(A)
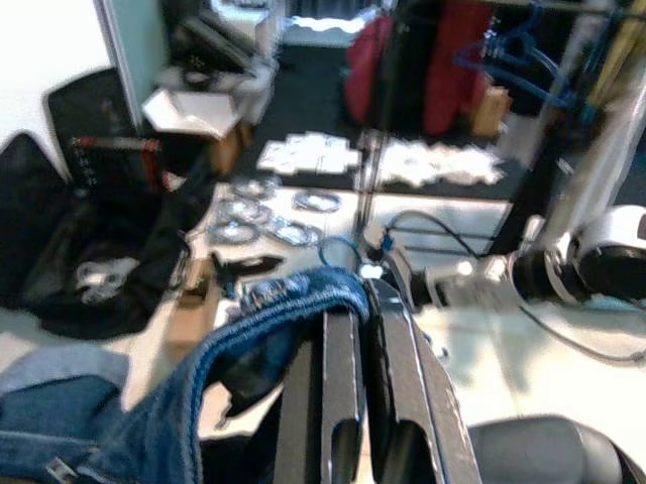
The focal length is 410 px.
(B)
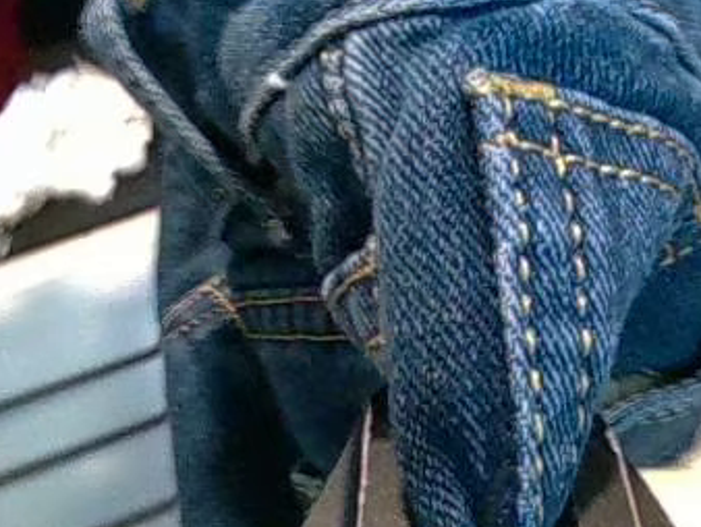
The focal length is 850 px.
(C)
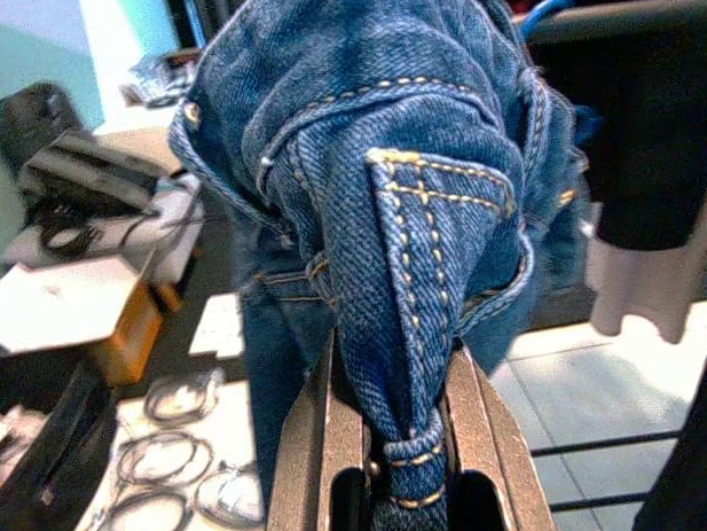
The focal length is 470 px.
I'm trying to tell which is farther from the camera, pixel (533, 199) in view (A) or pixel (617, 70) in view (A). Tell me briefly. It's pixel (533, 199) in view (A).
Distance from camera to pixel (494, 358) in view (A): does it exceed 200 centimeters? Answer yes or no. No
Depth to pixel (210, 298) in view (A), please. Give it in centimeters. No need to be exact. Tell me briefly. Pixel (210, 298) in view (A) sits about 111 centimeters away.
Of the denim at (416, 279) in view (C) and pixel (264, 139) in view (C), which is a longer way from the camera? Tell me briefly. That's pixel (264, 139) in view (C).
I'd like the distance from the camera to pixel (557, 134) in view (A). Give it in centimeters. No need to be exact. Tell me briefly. About 103 centimeters from the camera.
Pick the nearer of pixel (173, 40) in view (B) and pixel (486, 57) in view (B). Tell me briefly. pixel (486, 57) in view (B)
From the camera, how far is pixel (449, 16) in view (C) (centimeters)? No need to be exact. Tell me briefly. Its depth is about 11 centimeters.
